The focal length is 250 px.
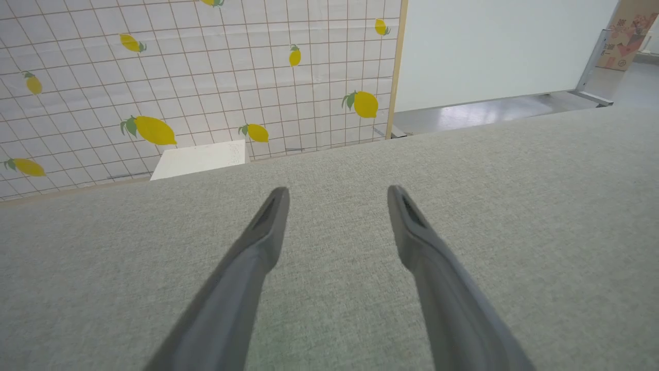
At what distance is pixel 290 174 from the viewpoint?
233 mm

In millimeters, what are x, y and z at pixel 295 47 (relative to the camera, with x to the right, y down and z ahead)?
(-81, -327, 636)

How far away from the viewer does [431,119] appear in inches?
44.04

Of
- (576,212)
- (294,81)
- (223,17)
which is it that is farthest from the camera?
(294,81)

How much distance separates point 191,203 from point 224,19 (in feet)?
1.752

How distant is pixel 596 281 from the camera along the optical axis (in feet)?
0.426

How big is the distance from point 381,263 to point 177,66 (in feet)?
2.190

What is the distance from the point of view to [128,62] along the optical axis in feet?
1.831

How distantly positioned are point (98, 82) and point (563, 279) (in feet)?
2.746

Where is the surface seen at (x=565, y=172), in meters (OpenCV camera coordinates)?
(0.211, -0.003, 0.215)

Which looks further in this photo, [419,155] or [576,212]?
[419,155]

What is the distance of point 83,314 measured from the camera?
127 mm

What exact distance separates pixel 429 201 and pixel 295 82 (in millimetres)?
590

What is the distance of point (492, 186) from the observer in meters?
0.203

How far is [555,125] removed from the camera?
1.011ft

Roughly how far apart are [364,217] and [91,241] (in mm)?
195

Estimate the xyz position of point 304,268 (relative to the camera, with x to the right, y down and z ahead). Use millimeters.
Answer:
(-14, 54, 146)

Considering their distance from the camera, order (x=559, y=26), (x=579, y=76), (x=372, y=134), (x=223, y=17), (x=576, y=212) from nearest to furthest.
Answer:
(x=576, y=212)
(x=223, y=17)
(x=372, y=134)
(x=559, y=26)
(x=579, y=76)

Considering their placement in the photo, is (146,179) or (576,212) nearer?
(576,212)

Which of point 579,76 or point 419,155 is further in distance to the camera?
point 579,76

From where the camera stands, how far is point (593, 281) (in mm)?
130

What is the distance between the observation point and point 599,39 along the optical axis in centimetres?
111.0

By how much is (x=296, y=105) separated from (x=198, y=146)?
0.999ft
